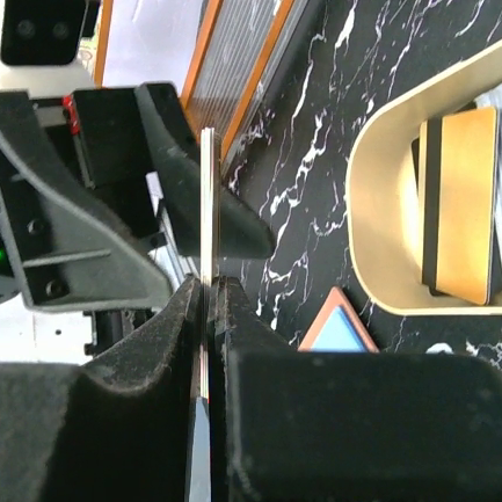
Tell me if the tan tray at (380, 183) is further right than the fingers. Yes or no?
Yes

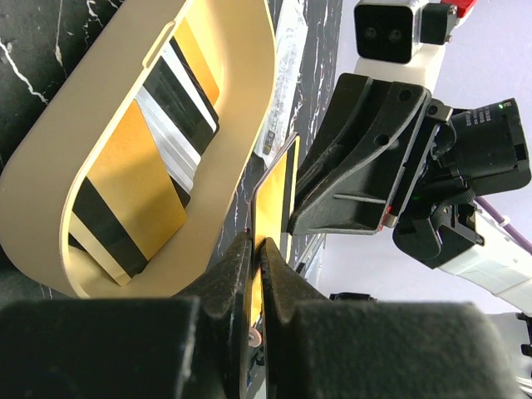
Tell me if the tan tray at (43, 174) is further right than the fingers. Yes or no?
No

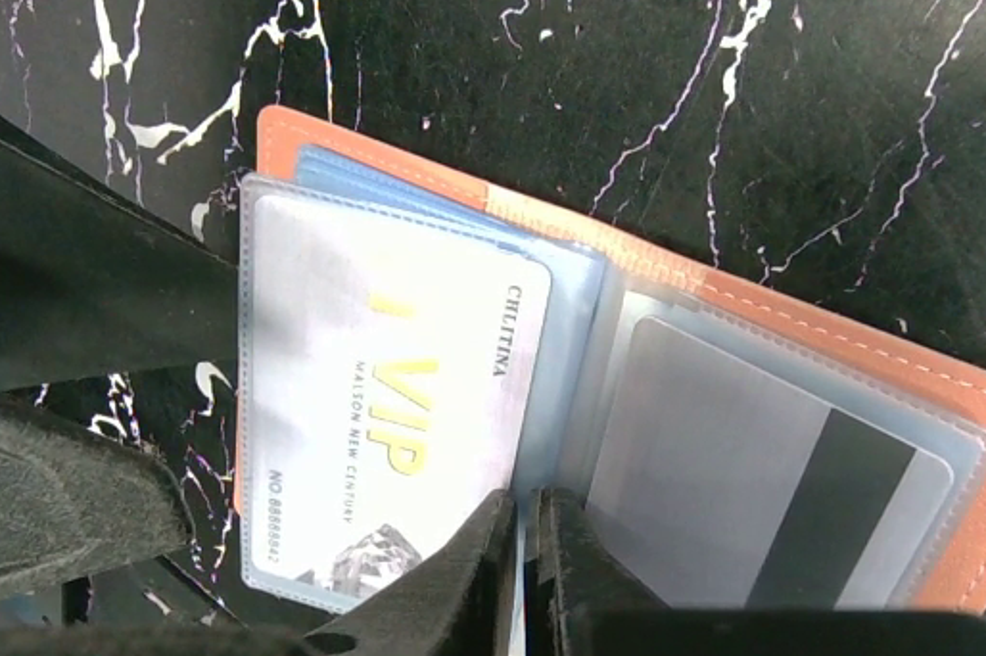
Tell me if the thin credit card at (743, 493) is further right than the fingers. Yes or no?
Yes

